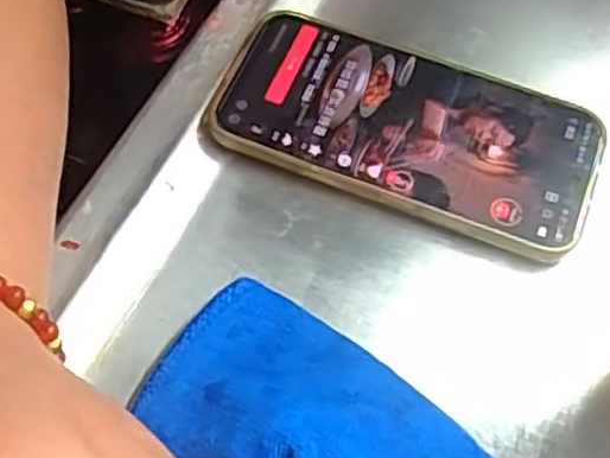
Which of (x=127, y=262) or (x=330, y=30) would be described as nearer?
(x=127, y=262)

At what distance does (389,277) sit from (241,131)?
8.5 cm

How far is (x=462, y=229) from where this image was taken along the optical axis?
322 mm

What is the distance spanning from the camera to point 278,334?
28.7 centimetres

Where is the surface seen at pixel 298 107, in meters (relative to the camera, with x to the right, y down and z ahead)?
(-0.003, -0.051, 0.339)

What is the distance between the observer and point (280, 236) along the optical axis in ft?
1.063

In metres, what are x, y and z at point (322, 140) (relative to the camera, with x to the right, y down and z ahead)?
(0.007, -0.037, 0.334)

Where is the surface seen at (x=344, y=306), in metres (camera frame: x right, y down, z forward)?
(0.015, 0.030, 0.314)

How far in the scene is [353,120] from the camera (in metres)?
0.340

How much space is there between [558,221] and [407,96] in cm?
8.2

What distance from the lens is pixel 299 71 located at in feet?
1.153

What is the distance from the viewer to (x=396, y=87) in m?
0.350

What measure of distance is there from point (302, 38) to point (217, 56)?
3.8 centimetres

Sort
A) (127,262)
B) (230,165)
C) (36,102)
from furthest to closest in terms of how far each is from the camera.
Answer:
(230,165)
(127,262)
(36,102)

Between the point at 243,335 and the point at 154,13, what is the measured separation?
37.1 centimetres

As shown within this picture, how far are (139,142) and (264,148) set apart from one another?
0.173ft

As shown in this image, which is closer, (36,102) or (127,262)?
(36,102)

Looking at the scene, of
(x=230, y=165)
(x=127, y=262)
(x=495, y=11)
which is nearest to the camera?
(x=127, y=262)

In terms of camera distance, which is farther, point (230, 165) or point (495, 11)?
point (495, 11)

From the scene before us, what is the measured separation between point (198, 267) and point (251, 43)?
0.107m

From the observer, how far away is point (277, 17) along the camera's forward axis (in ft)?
1.188

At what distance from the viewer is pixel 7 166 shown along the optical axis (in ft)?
0.799

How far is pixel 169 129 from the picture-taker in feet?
1.111
